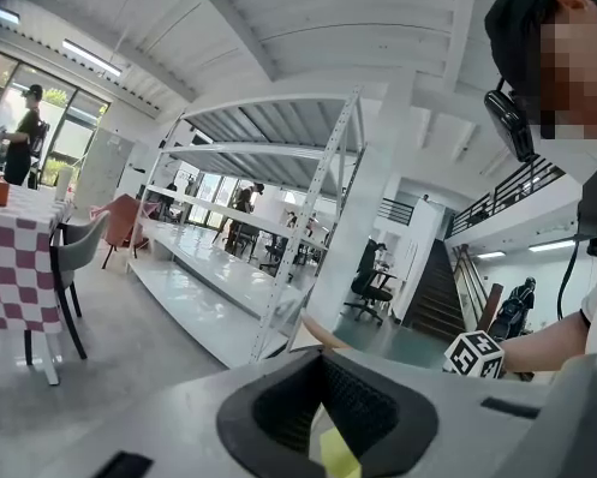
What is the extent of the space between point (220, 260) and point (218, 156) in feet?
2.896

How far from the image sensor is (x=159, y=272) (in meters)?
1.809

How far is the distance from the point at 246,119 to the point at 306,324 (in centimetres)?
174.8

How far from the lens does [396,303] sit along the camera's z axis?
9.796ft

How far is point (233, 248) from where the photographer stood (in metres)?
3.818

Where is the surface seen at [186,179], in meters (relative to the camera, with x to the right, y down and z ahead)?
(-3.382, -1.849, 5.079)

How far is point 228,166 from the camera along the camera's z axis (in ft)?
5.445

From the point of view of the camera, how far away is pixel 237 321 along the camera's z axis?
4.798 ft

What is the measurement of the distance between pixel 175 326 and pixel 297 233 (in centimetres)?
134.7

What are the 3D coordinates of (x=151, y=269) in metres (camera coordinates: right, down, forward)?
(-1.694, 0.306, 1.795)

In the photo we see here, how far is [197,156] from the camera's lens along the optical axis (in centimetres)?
159.0

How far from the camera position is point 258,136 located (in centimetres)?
179.1

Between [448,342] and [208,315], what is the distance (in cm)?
362.4

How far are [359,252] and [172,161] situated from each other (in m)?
5.675

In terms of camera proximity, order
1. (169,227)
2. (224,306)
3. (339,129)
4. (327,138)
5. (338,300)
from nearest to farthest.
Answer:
(339,129)
(338,300)
(327,138)
(224,306)
(169,227)

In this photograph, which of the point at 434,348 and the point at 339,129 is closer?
the point at 339,129

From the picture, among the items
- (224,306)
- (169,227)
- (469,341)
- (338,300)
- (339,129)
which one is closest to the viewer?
(469,341)

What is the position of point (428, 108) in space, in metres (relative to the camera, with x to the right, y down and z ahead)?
(1.201, -1.313, 1.324)

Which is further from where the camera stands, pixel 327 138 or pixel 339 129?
pixel 327 138

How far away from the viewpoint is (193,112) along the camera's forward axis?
158.5 centimetres

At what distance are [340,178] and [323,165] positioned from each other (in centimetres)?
31.3

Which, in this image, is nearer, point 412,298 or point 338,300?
point 338,300

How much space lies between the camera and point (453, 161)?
511.8 cm
